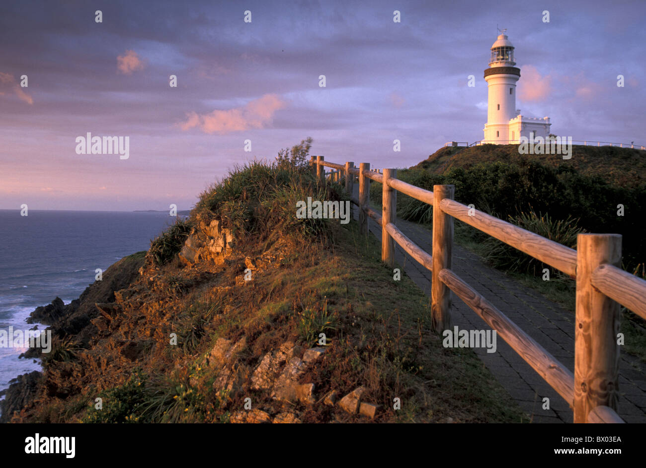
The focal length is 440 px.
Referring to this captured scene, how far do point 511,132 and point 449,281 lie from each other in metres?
59.6

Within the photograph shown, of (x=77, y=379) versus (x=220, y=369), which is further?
(x=77, y=379)

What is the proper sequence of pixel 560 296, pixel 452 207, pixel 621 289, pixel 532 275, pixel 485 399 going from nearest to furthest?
pixel 621 289 < pixel 485 399 < pixel 452 207 < pixel 560 296 < pixel 532 275

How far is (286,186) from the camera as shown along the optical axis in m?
9.63

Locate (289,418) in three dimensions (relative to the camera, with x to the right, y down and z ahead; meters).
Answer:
(-0.27, 1.49, 3.54)

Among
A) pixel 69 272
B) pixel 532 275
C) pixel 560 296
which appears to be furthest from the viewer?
pixel 69 272

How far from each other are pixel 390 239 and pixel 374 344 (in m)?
3.33

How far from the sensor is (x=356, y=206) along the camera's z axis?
1344cm

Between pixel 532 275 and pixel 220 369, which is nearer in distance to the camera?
pixel 220 369

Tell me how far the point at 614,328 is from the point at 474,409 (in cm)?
147

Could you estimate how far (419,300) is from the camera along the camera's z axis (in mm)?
5762

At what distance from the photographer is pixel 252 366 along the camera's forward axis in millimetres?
4395

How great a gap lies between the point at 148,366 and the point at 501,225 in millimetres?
5074

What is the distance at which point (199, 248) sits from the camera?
10.0 metres

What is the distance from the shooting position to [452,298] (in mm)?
6449

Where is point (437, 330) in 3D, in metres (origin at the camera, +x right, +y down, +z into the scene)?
(1.27, 1.07, 4.88)

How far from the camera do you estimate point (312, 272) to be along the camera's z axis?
662 cm

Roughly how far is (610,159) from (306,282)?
5202 cm

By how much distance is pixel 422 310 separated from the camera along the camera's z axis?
17.6 feet

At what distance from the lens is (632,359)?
4859 millimetres

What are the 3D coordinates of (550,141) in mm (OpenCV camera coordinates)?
(25390, -10378, 49000)

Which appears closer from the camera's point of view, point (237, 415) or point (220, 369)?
point (237, 415)

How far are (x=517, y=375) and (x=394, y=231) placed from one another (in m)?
3.05
